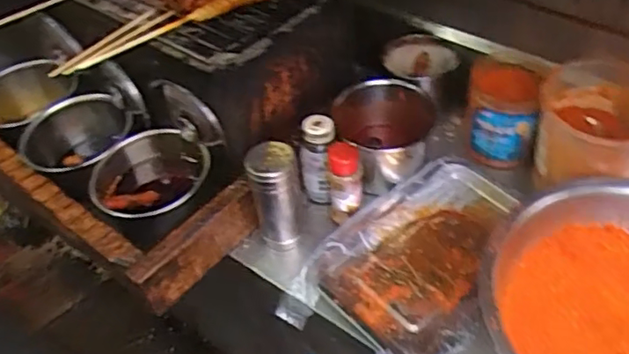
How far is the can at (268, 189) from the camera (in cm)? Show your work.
Endpoints: (266, 141), (284, 250)
True size ≈ 14.8 cm
Apparent size = √((284 - 266)² + (250 - 141)²) = 110 px
Focal length ≈ 580 px
Distance = focal length · true size / apparent size = 580 · 14.8 / 110 = 78.0 cm
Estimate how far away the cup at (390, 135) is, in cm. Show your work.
Endpoints: (353, 85), (411, 175)
True size ≈ 16.4 cm
Apparent size = √((411 - 353)² + (175 - 85)²) = 107 px
Distance = focal length · true size / apparent size = 580 · 16.4 / 107 = 88.9 cm
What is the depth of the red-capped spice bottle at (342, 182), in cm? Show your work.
Endpoints: (336, 140), (341, 223)
True size ≈ 11.5 cm
Apparent size = √((341 - 336)² + (223 - 140)²) = 83 px
Distance = focal length · true size / apparent size = 580 · 11.5 / 83 = 80.4 cm
